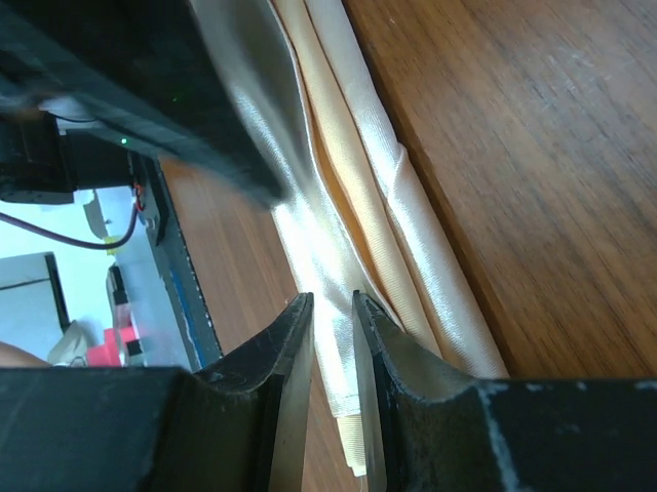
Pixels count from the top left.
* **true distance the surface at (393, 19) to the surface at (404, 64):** 1.4 cm
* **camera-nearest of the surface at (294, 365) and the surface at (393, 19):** the surface at (294, 365)
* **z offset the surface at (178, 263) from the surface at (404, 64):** 28.1 cm
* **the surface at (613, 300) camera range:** 8.4 cm
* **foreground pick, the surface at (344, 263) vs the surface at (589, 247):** the surface at (589, 247)
